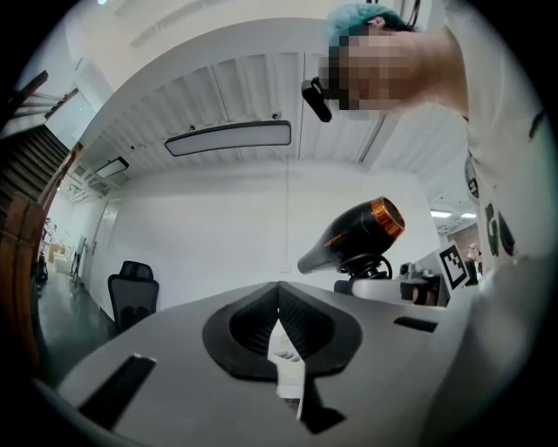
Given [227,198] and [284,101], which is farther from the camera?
[227,198]

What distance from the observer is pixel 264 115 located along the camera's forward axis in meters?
1.031

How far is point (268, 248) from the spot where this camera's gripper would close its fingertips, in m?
1.047

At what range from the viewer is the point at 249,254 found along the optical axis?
1129 millimetres

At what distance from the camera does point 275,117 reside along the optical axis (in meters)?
1.046

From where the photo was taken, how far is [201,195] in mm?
1412

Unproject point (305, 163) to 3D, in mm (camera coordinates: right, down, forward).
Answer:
(334, -694, 1469)

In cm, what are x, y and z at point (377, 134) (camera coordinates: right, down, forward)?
(105.5, -93.4, 104.2)

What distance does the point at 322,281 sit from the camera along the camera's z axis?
100.1 cm

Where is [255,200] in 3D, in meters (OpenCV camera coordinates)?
(-0.229, -0.223, 1.328)

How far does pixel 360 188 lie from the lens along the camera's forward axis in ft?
4.325

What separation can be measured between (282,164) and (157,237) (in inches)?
68.86

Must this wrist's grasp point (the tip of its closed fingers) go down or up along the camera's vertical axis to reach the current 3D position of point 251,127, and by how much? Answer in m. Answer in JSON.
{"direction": "up", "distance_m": 0.741}

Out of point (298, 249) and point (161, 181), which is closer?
point (298, 249)

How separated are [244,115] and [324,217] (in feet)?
4.073

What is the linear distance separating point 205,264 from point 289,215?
0.924 m

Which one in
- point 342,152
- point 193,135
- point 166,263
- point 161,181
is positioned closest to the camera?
point 193,135

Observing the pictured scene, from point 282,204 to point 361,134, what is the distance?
44.92 inches

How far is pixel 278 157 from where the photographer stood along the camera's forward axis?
1515mm

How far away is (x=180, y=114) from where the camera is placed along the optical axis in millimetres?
933

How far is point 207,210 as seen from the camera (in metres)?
1.329

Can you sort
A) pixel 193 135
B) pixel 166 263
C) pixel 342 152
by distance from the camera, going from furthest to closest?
1. pixel 342 152
2. pixel 166 263
3. pixel 193 135

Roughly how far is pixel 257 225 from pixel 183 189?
1.159 metres

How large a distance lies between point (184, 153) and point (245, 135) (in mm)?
676

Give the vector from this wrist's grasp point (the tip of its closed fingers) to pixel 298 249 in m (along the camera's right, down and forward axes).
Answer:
(0.176, 0.182, 1.009)

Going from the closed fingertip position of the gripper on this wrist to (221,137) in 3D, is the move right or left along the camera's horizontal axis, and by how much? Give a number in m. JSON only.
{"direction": "left", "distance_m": 0.453}
